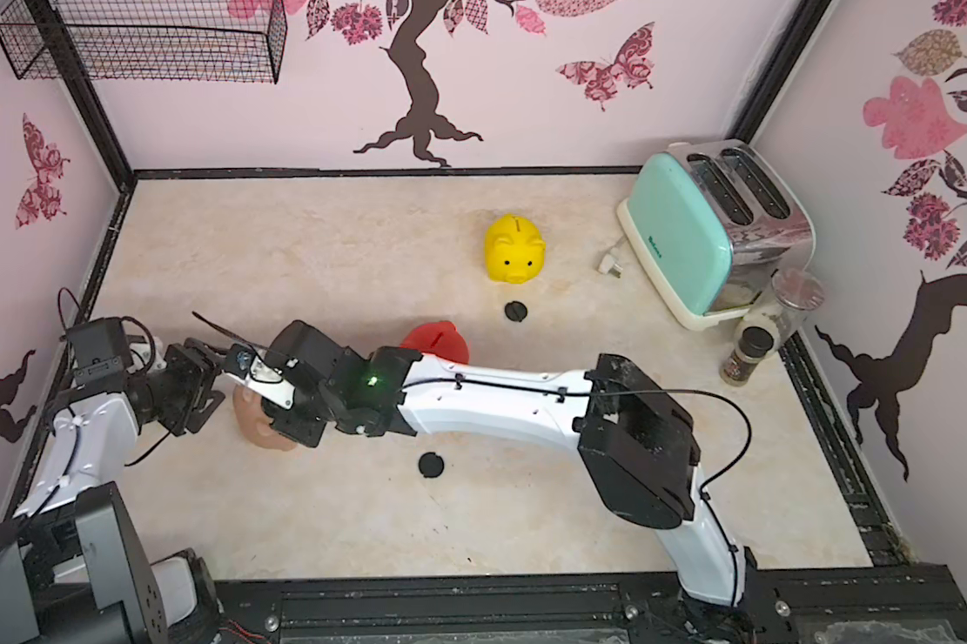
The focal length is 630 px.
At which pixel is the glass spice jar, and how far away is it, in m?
(791, 294), 0.876 m
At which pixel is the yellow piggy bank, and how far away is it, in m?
(515, 253), 1.018 m
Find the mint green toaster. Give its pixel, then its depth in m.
(709, 228), 0.922 m
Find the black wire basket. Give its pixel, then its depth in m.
(233, 35), 0.843 m
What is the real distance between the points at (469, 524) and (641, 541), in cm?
22.2
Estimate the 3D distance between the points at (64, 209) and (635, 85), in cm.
102.8
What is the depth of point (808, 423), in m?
0.92
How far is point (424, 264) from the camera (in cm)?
109.0
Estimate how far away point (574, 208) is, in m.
1.19
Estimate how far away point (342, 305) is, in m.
1.04
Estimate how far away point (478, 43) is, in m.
1.08
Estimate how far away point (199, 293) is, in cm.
106.0
